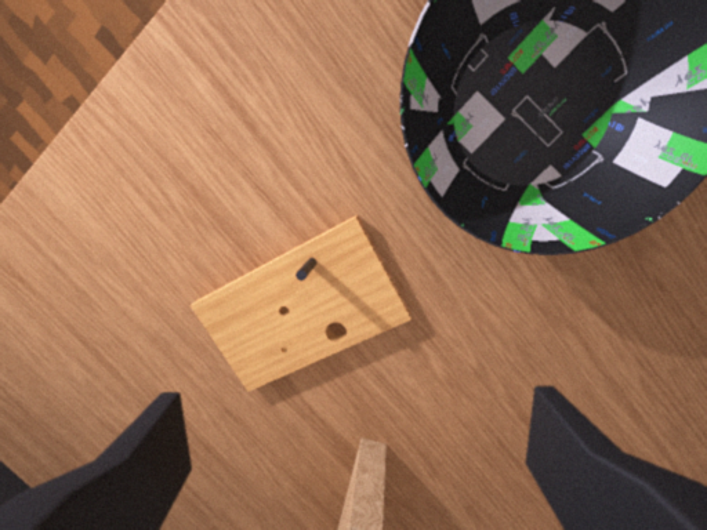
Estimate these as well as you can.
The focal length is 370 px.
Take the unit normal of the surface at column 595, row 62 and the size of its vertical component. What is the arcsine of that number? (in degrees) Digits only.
90

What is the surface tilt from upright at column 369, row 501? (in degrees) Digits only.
0

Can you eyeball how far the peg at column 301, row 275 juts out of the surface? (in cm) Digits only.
4.1

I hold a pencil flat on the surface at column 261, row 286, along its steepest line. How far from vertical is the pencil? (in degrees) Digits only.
90

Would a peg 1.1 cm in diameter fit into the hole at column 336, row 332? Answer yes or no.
yes

